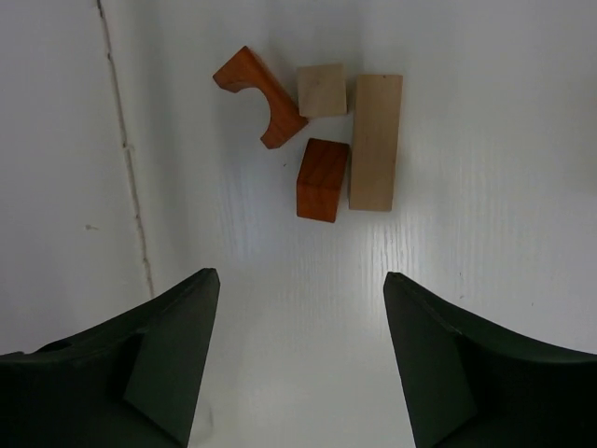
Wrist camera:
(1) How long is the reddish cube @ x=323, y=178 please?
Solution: 5.7 centimeters
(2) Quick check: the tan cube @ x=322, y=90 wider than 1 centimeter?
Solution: yes
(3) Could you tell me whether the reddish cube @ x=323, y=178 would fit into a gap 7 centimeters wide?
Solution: yes
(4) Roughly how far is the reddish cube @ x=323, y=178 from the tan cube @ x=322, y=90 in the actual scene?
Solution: 5.5 centimeters
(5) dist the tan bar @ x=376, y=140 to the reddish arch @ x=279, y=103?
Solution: 6.8 centimeters
